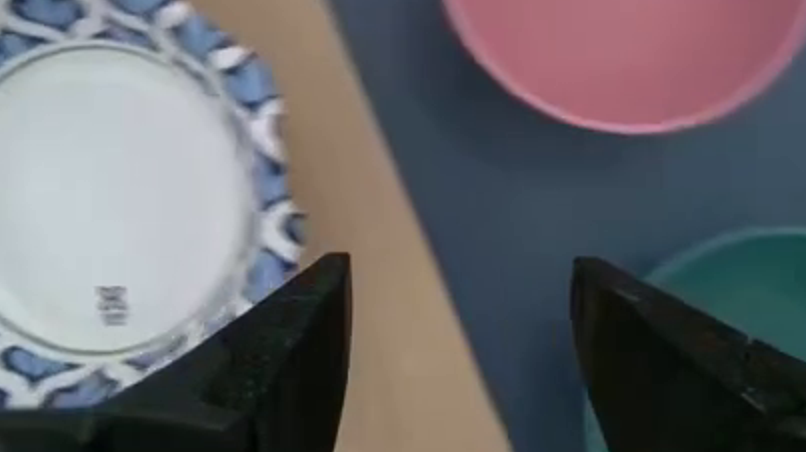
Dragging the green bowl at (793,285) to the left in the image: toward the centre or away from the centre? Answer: Toward the centre
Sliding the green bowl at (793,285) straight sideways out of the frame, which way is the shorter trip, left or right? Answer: Right
